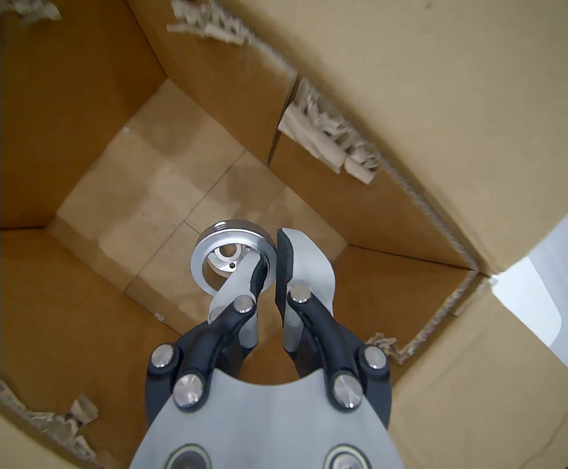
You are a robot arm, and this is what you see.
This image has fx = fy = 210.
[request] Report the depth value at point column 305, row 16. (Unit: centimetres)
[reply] About 8.8 centimetres from the camera.
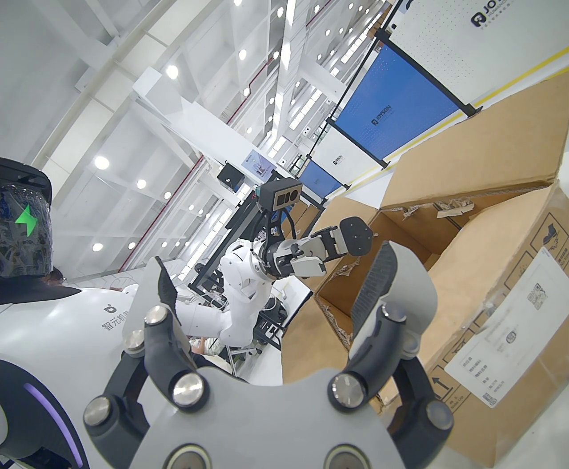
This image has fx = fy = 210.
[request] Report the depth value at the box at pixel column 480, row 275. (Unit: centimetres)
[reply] About 18.1 centimetres from the camera.
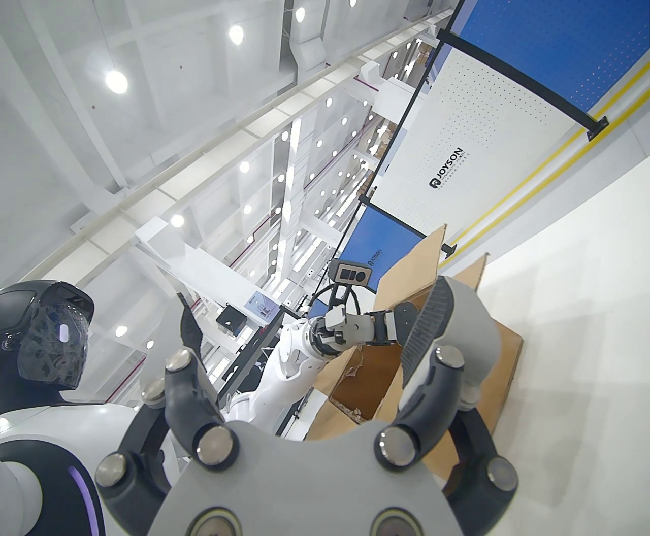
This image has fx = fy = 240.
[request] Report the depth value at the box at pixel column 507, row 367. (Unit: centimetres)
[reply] About 35.3 centimetres from the camera.
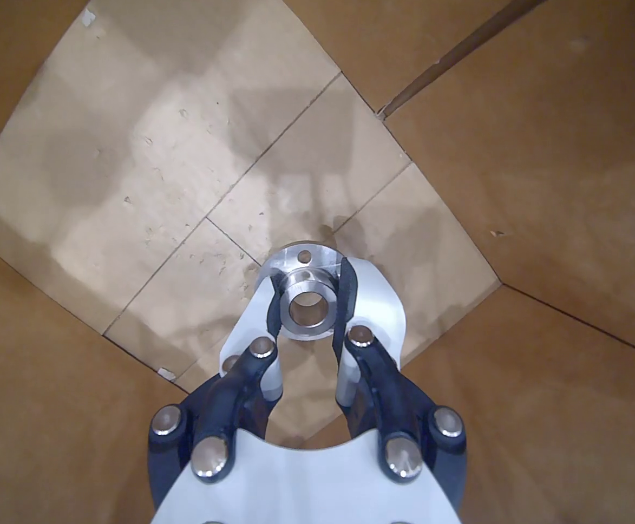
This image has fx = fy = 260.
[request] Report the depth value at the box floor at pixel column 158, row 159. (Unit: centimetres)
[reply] About 15.2 centimetres from the camera.
